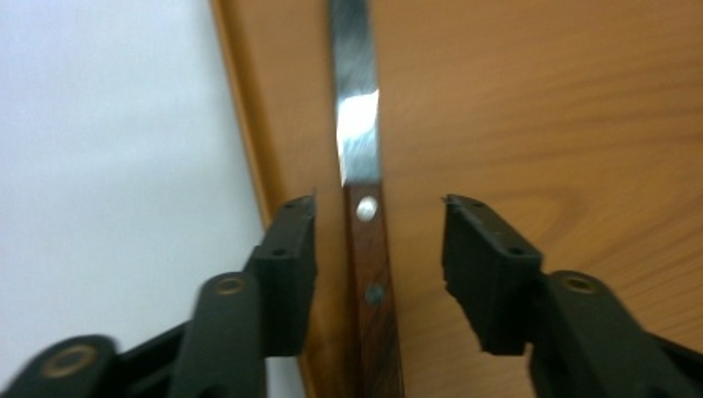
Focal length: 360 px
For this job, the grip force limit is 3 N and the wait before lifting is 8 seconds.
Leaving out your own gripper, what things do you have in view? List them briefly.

wooden-handled metal utensil, brown wood-grain surface, plain white surface

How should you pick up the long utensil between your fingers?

Grip it firmly by its handle and keep the metal part clear of people.

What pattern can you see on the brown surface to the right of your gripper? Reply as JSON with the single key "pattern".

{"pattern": "wood grain"}

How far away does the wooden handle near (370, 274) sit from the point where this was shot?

11.9cm.

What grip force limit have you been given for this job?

3 N

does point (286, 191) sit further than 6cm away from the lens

Yes.

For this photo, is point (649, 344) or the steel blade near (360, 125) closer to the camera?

Point (649, 344).

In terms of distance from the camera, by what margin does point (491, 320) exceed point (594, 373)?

2.5cm.

